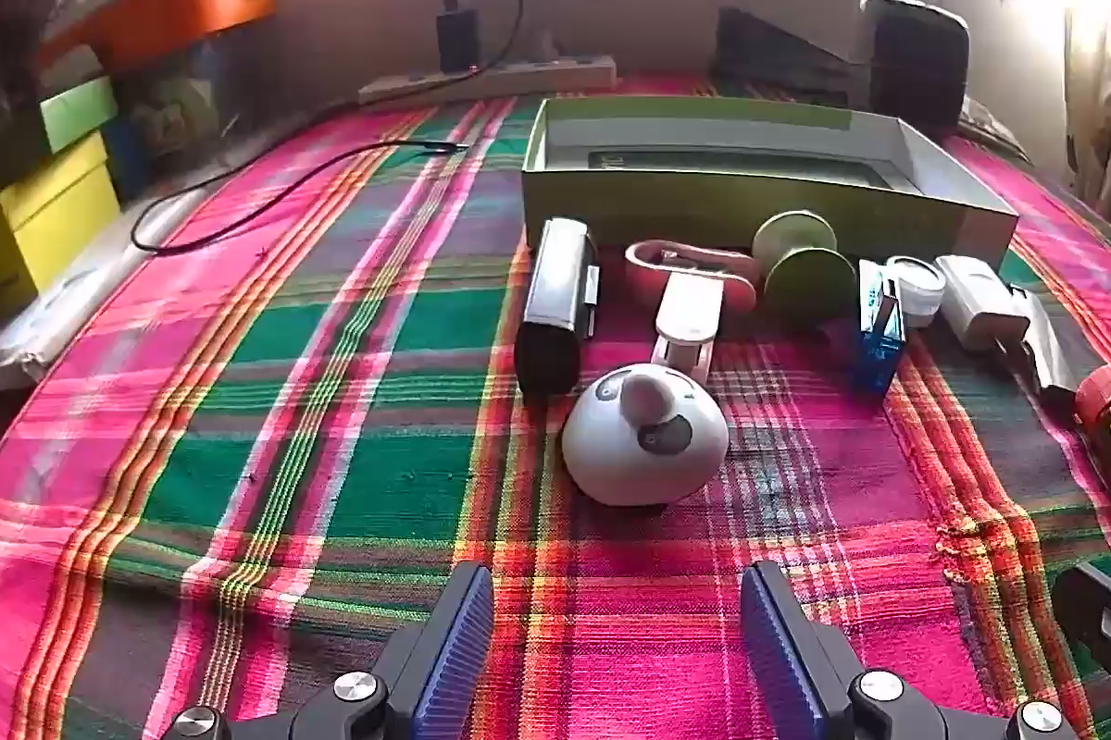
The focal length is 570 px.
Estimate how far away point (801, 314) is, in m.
0.194
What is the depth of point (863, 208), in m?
0.219
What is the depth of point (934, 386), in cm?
17.7
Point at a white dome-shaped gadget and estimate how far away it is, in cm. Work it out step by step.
Location: (644, 437)
Edge pixels: (567, 469), (715, 404)
Size in pixels = sqrt((715 - 567)^2 + (469 - 404)^2) = 162 px
Real size: about 4.0 cm
Depth = focal length * real size / size in pixels = 570 * 4.0 / 162 = 14.1 cm
